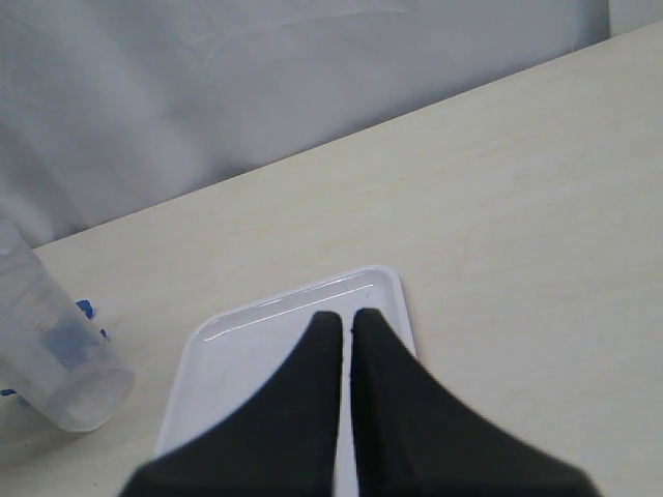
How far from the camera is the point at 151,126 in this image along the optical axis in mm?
705

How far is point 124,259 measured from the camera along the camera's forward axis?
0.65 m

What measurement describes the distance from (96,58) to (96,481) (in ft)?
1.65

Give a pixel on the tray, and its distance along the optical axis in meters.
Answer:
[238, 341], 0.440 meters

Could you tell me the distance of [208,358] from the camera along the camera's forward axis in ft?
1.43

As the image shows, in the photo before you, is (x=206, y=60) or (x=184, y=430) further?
(x=206, y=60)

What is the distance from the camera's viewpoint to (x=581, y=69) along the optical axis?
615mm

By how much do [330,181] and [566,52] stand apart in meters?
0.35

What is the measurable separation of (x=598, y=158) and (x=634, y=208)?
0.08 metres

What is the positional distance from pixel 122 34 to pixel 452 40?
1.352ft

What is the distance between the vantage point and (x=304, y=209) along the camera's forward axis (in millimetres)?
584

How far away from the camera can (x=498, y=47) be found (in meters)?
0.66

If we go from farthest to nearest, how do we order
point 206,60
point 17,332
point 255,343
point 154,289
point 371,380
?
point 206,60, point 154,289, point 255,343, point 17,332, point 371,380

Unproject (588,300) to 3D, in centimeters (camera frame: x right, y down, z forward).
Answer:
(17.0, 4.8, 34.0)

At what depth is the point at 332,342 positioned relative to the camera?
98 millimetres

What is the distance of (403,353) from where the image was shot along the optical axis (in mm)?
94

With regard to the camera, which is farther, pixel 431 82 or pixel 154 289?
pixel 431 82

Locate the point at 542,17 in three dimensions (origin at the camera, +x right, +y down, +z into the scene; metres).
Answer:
(0.265, -0.264, 0.646)
